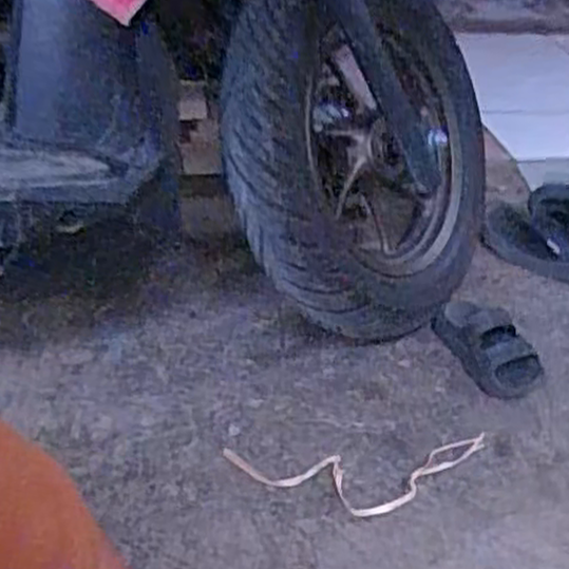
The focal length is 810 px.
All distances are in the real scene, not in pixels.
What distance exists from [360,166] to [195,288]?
311mm

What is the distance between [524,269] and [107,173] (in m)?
0.739

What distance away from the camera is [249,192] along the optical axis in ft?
3.016

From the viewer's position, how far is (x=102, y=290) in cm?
118.0

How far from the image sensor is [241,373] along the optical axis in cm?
104.7

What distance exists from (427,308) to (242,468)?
0.371m

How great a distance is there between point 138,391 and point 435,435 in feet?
1.211

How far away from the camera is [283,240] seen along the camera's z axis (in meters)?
0.940

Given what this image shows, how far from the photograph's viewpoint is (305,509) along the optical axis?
840 millimetres

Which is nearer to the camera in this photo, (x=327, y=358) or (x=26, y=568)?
(x=26, y=568)

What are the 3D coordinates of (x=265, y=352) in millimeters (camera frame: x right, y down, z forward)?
(-23, 91, 1078)

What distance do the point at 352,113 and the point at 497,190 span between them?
0.517 meters

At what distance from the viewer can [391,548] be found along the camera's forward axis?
31.31 inches

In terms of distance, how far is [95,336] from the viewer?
1105 millimetres

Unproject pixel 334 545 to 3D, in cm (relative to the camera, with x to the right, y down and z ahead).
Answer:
(5.0, 26.6, 80.0)

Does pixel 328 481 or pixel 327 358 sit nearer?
pixel 328 481

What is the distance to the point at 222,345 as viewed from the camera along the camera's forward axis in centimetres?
108.8

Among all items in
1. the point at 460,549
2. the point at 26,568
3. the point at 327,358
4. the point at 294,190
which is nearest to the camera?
the point at 26,568

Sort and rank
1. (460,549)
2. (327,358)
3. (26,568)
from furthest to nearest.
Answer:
(327,358) → (460,549) → (26,568)

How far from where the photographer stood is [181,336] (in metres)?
1.119

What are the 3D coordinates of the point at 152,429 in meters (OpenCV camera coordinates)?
(-0.152, 0.171, 0.956)

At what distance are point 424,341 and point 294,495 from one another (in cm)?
33.9
